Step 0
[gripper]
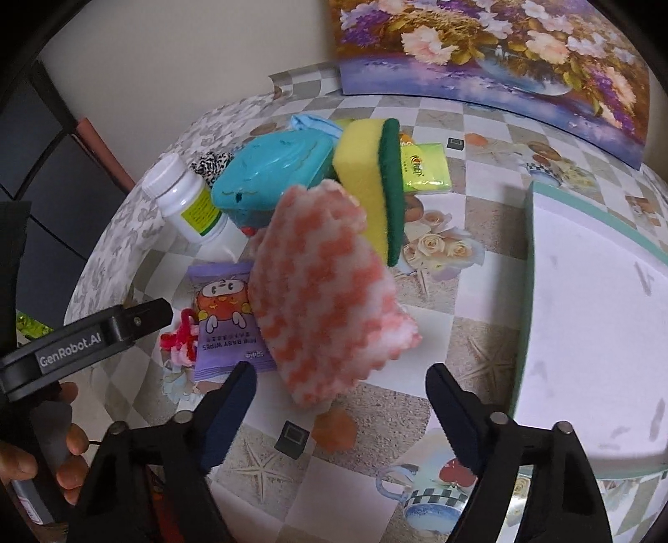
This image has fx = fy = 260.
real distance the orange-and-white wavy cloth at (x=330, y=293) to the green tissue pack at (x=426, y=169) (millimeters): 160
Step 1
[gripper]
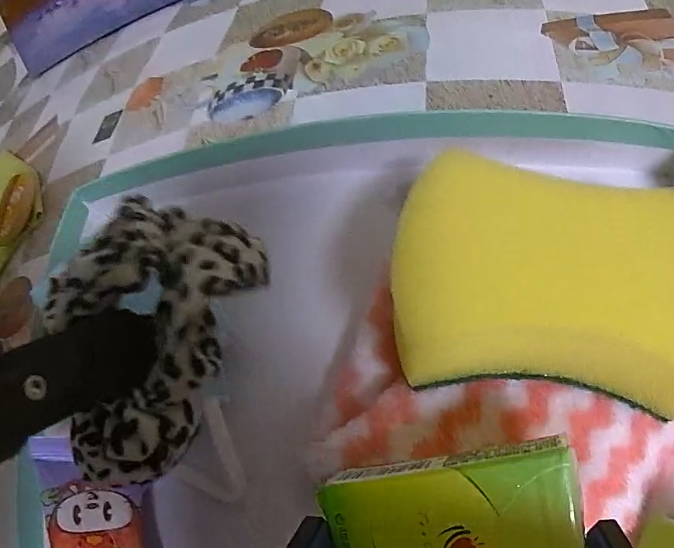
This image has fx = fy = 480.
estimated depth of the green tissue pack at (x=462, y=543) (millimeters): 90
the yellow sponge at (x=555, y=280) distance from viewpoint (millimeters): 115
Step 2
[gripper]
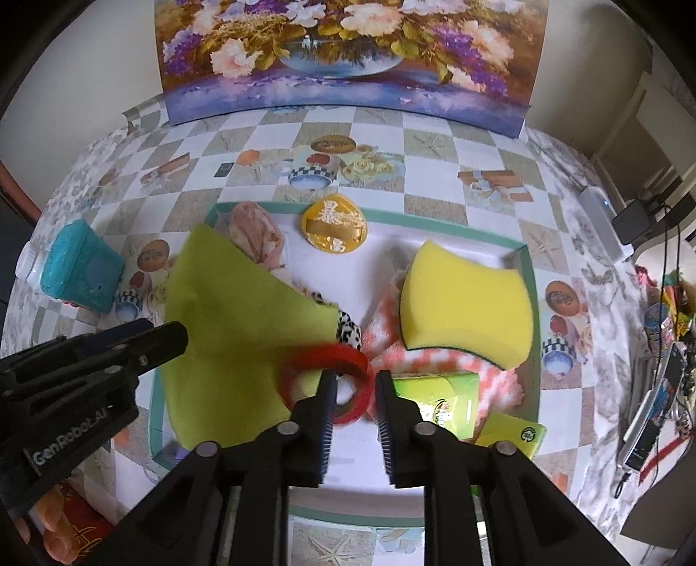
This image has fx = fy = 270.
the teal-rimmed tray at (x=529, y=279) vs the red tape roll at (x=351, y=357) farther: teal-rimmed tray
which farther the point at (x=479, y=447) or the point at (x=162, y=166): point at (x=162, y=166)
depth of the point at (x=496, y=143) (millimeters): 285
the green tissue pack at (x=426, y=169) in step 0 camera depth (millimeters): 196
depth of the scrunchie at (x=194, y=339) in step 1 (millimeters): 111
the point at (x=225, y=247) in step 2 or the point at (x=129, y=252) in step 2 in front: point at (x=225, y=247) in step 2
